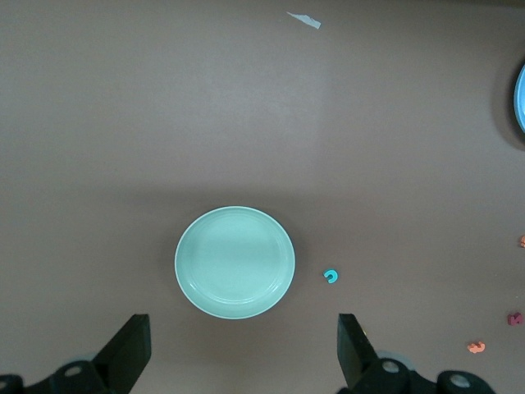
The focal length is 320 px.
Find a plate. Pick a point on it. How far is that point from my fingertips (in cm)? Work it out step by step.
Where the fingertips would meet: at (245, 320), depth ≈ 16.4 cm
Plate: at (234, 254), depth ≈ 54.4 cm
Ahead = object depth − fingertip depth = 54.4 − 16.4 = 38.0 cm
Right of the fingertips ≈ -4.2 cm
Down from the fingertips ≈ 3.0 cm
Straight-line distance = √(ahead² + right² + down²) = √(38.0² + (-4.2)² + 3.0²) = 38.3 cm
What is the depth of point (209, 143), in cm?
51.2
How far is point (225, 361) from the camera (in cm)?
58.4
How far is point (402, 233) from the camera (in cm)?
56.6
